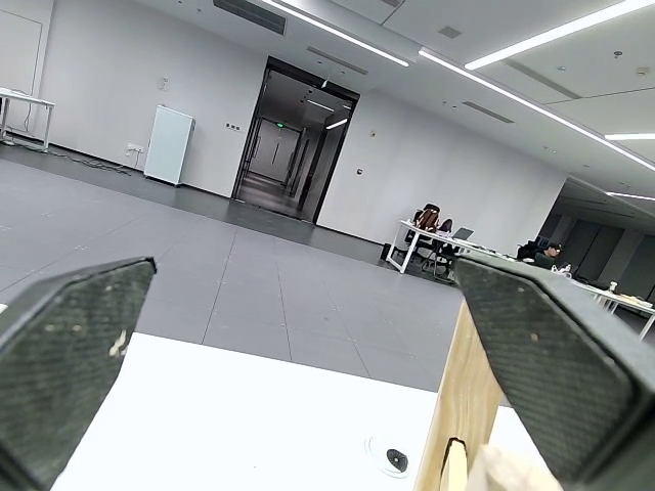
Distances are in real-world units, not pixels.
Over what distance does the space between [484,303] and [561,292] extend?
0.020 metres

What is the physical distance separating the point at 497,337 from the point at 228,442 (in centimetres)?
31.8

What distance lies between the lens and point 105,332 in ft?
0.241

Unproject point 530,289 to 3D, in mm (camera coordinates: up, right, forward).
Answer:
(-7, 42, 63)

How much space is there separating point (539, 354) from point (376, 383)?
1.559ft

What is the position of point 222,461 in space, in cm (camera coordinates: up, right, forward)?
(-19.2, -9.3, 28.8)

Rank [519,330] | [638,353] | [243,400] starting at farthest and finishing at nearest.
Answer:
[243,400]
[519,330]
[638,353]

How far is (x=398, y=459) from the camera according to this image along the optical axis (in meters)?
0.370

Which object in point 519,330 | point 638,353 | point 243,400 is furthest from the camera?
point 243,400

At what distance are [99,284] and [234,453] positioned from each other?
0.297m

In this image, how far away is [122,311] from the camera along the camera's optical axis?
7.9 cm

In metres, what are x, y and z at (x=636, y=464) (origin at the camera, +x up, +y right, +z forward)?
(-0.031, 0.046, 0.044)

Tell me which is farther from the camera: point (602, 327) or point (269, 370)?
point (269, 370)

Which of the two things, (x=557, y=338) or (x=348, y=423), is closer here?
(x=557, y=338)

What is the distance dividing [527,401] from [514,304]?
0.021 m

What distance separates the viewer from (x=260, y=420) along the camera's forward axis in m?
0.347

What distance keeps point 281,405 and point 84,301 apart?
0.360 meters

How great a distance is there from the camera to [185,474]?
26.8 cm

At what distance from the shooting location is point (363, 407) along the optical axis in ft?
1.422

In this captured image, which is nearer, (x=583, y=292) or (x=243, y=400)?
(x=583, y=292)

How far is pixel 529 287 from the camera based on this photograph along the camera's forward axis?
64mm

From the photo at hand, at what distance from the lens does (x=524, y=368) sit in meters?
0.066

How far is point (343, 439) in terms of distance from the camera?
370 millimetres
